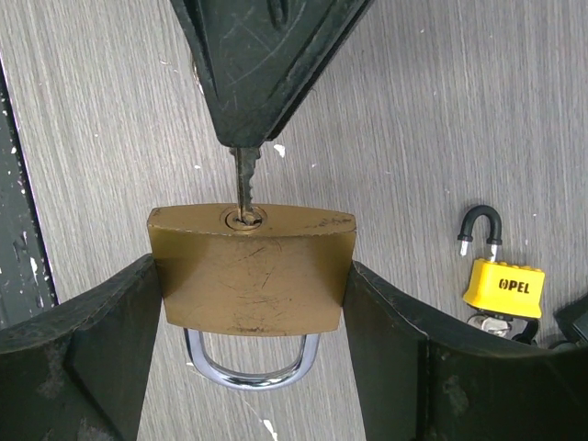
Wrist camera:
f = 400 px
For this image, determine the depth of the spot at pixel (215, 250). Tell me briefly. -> Roughly 124 millimeters.
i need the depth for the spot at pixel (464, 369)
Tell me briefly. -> The depth is 63 millimeters.
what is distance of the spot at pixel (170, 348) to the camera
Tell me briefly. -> The spot at pixel (170, 348) sits about 313 millimeters away.
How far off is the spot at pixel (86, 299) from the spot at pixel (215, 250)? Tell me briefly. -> About 41 millimeters.
